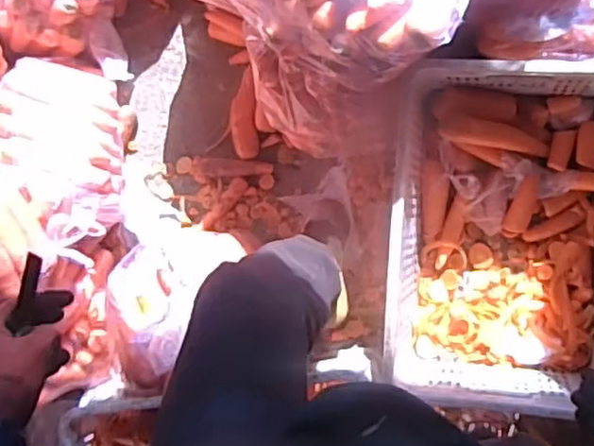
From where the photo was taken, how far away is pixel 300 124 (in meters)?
1.093

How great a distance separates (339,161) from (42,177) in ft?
1.778

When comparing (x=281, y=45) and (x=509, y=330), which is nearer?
(x=281, y=45)

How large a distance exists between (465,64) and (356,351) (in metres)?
0.557

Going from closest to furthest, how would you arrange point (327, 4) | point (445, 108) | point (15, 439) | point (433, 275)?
1. point (15, 439)
2. point (327, 4)
3. point (445, 108)
4. point (433, 275)

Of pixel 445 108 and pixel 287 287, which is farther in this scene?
pixel 445 108

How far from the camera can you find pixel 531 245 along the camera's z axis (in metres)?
1.183

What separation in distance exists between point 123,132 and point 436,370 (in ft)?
2.621

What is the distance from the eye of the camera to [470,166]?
3.793 feet

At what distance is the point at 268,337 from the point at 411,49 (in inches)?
16.74

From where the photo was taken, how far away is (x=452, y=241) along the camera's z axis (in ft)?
3.999

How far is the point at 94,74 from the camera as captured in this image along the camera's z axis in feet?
4.585

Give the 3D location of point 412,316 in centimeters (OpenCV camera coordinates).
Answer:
(22.4, 17.9, 124.7)

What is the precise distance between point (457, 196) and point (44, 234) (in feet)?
2.396

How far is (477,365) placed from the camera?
3.878ft

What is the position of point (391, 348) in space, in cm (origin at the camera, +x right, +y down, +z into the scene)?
(15.0, 19.6, 101.9)

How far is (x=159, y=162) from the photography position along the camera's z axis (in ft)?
4.786

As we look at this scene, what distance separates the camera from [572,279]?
115.7 cm

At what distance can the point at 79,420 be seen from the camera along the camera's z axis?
1.181 m

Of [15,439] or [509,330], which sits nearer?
[15,439]

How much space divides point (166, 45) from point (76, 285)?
537mm

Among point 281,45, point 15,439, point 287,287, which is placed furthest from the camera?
point 281,45

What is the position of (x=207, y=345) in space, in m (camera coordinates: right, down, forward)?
(-0.088, 0.124, 0.688)
